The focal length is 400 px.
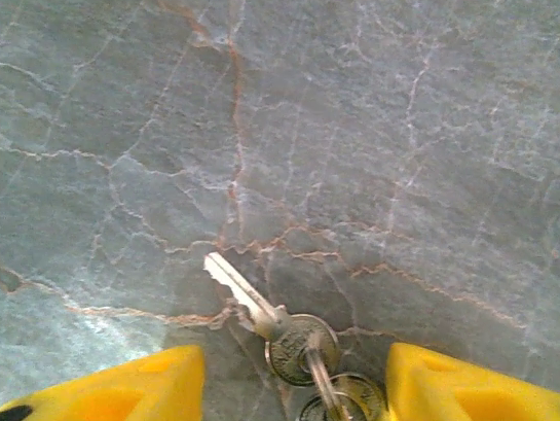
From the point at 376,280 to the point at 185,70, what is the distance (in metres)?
0.07

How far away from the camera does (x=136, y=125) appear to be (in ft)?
0.33

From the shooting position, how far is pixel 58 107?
0.342 ft

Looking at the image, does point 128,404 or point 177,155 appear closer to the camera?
point 128,404

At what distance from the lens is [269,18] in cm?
10.0

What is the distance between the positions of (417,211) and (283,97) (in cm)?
4.3

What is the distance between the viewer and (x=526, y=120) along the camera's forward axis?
0.09 m

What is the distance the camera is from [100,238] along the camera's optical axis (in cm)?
10.1

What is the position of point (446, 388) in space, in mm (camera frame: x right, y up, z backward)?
(29, -31, -69)

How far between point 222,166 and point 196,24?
3.7 centimetres

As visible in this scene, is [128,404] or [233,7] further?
[233,7]

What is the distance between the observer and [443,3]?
3.76 inches

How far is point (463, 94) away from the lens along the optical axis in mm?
94

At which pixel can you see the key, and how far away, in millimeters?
(260, 315), 96 millimeters

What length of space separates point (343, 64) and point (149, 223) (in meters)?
0.06

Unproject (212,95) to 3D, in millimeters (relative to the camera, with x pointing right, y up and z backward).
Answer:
(-17, 28, -100)

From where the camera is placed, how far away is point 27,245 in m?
0.10
